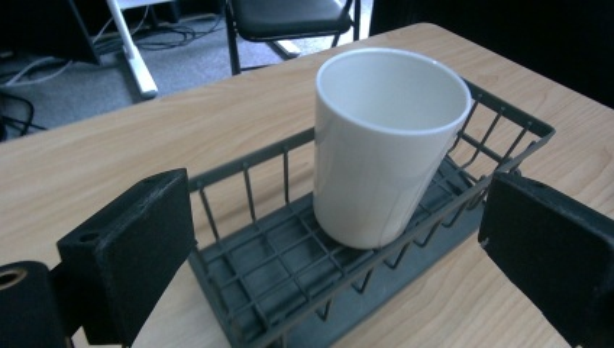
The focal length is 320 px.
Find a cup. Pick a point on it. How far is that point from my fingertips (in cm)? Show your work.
Where the fingertips would meet: pixel (333, 195), depth ≈ 11.4 cm
Cup: pixel (393, 103), depth ≈ 18.7 cm
Forward = object depth − fingertip depth = 18.7 − 11.4 = 7.3 cm
Right of the fingertips ≈ 4.2 cm
Down from the fingertips ≈ -4.9 cm
Straight-line distance = √(forward² + right² + down²) = √(7.3² + 4.2² + (-4.9)²) = 9.7 cm
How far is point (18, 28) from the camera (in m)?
1.294
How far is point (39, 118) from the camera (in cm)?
129.1
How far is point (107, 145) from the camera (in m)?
0.329
